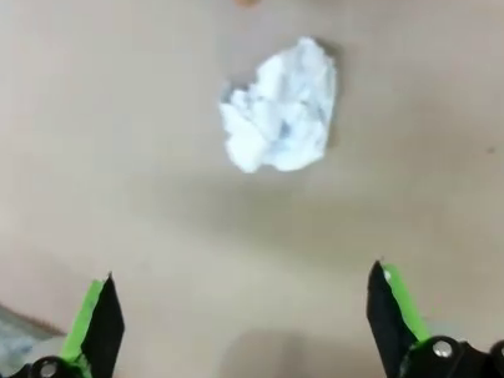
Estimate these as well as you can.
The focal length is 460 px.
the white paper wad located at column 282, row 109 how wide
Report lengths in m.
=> Approx. 0.054 m
